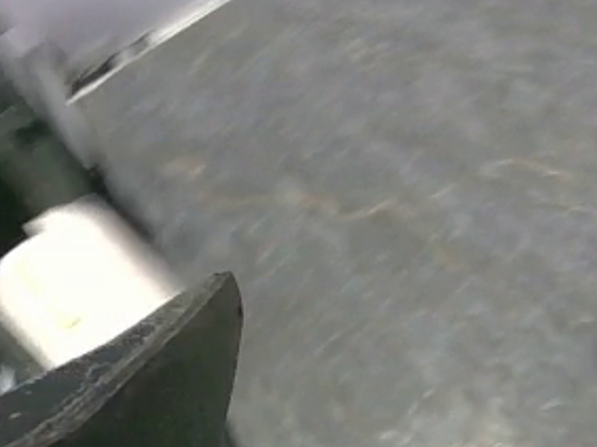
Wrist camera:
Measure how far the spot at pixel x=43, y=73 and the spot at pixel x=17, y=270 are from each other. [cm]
Approximately 57.2 cm.
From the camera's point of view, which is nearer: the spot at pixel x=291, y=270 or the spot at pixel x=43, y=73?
It looks like the spot at pixel x=291, y=270 is nearer.
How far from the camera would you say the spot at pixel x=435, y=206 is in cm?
58.8 cm or so.
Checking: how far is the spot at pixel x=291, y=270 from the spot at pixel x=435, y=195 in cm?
Best guess: 11.6 cm.
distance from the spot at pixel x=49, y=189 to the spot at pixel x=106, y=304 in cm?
Around 5.1 cm, point to point.
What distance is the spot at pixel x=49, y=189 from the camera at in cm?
I'd say 27.2 cm.
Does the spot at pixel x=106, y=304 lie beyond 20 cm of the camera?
Yes.
